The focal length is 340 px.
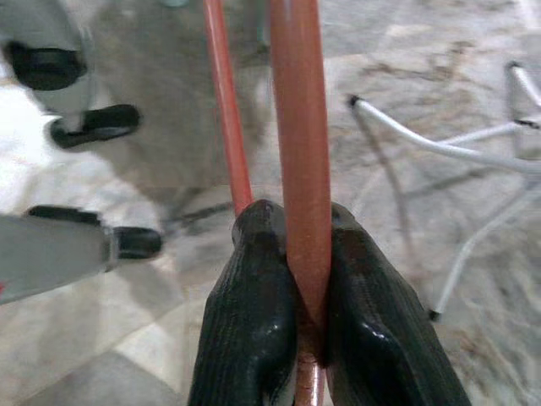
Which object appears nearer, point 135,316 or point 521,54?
point 135,316

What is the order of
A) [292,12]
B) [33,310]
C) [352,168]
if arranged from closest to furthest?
1. [292,12]
2. [33,310]
3. [352,168]

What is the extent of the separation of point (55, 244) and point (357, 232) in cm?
35.2

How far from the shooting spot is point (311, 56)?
0.061 meters

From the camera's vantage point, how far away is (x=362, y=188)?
2.818 ft

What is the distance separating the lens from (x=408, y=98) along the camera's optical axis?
0.915 m

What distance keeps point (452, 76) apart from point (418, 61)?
111 mm

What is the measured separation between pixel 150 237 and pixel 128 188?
12.3cm

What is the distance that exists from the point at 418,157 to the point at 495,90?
33.3cm

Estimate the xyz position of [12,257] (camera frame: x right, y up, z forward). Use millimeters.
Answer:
(-215, -48, 285)

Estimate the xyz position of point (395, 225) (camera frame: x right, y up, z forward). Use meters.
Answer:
(0.315, -0.064, 0.865)

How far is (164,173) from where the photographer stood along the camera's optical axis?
0.761m

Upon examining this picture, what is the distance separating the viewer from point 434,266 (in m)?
0.874

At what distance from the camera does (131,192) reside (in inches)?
29.25

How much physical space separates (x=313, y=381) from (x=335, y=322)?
1.6 centimetres

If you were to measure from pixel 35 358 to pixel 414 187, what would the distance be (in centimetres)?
93.0

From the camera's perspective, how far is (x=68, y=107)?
1.693ft

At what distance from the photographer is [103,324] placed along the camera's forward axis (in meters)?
0.707

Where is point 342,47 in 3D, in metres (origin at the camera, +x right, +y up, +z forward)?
(0.189, 0.398, 0.894)

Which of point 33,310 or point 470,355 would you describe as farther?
point 470,355

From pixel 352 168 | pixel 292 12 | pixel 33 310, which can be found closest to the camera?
pixel 292 12

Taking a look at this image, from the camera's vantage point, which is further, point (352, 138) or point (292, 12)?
point (352, 138)

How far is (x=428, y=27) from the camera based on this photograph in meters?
0.952
